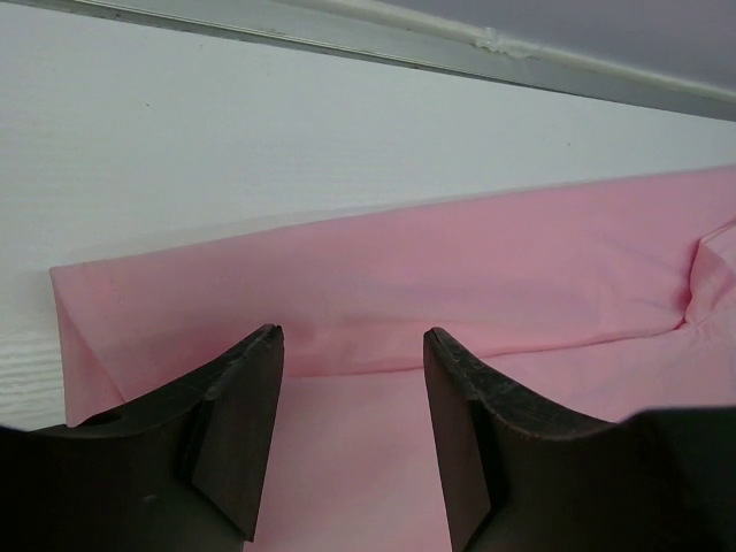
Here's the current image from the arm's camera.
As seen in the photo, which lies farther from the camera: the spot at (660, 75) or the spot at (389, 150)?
The spot at (660, 75).
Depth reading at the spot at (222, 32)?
About 210 mm.
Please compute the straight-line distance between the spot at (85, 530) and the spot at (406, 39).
About 275 mm.
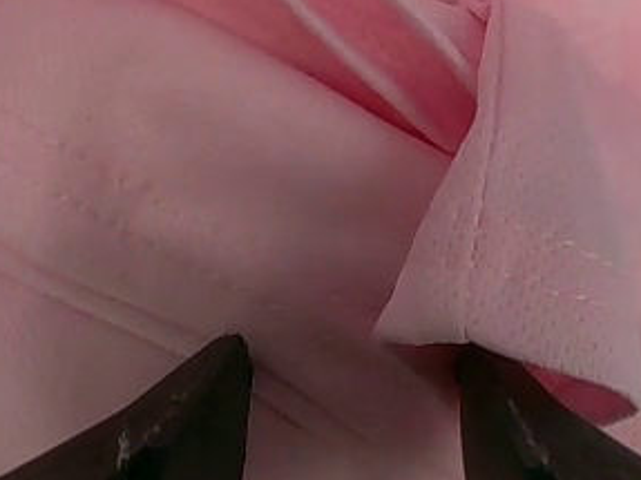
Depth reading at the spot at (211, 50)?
About 142 mm.
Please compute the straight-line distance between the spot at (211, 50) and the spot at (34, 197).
About 36 mm.
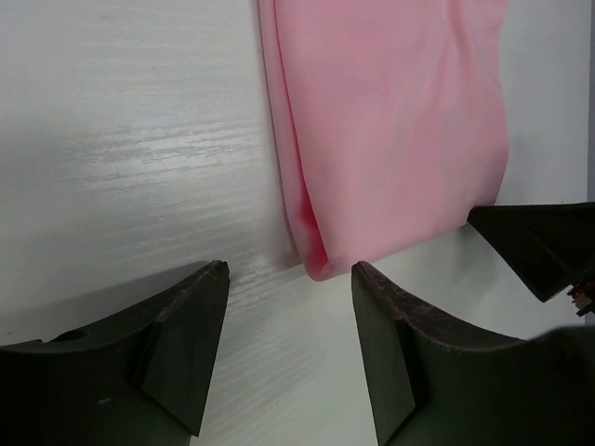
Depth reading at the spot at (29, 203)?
About 108 mm.
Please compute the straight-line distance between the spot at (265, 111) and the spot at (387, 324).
About 110 mm.
